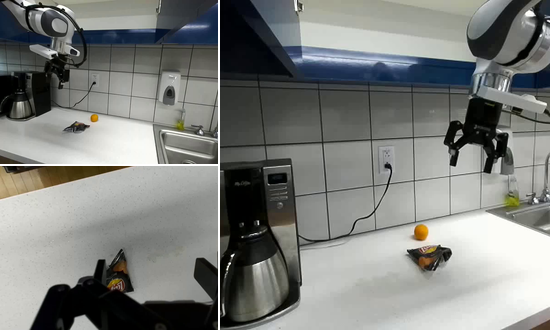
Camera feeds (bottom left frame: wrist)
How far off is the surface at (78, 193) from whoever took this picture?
about 44.2 cm
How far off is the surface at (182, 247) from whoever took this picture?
about 56.4 cm
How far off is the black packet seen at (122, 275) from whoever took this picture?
about 51.4 cm
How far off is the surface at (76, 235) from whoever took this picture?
about 47.7 cm
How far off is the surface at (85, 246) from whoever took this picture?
about 49.3 cm
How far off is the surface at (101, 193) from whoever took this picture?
about 45.3 cm
